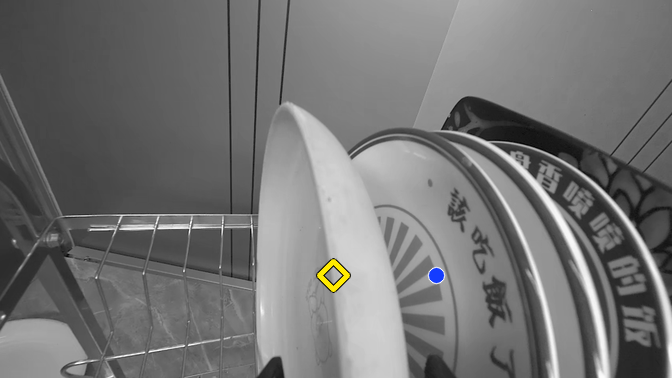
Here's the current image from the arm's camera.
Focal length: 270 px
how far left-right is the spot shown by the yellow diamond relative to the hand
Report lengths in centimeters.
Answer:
0.4 cm left.
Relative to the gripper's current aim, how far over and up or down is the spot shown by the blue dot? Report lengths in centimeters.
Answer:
3.9 cm right, 1.1 cm up.
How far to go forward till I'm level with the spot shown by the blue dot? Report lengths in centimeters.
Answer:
3.5 cm.
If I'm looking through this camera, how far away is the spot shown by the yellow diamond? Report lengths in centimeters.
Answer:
6.4 cm.
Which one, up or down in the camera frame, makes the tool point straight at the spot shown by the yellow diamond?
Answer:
Up.
